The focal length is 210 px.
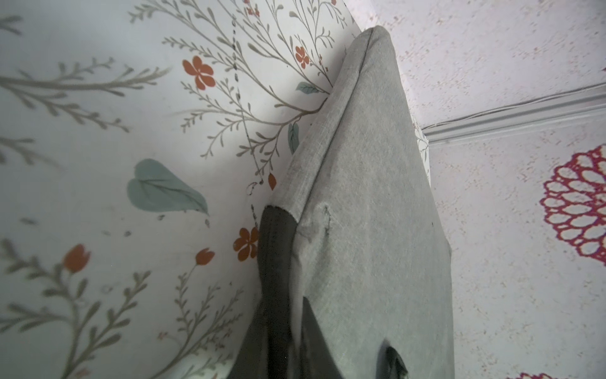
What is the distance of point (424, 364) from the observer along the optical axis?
0.695ft

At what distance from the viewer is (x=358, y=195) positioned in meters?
0.131

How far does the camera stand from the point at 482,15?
264 mm

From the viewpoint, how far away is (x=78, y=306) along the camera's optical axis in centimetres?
6.5

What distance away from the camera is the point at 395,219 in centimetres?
17.5

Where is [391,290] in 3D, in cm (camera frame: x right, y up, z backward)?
(7.7, -7.4, -16.0)

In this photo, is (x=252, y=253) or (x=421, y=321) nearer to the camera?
(x=252, y=253)

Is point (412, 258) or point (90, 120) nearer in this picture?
point (90, 120)

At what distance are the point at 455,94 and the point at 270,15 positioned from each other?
0.427 meters

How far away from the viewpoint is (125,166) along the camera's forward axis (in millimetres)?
76

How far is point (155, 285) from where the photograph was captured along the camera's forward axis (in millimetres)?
80

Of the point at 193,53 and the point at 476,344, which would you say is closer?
the point at 193,53

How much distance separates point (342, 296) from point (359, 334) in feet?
0.103

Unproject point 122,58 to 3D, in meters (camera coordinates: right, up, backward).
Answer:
(-0.062, 0.045, -0.078)

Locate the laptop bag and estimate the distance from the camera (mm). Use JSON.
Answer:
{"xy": [360, 196], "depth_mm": 132}

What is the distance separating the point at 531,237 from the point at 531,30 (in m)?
0.344

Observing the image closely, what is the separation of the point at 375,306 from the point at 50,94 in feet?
0.588

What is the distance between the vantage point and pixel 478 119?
46.0cm
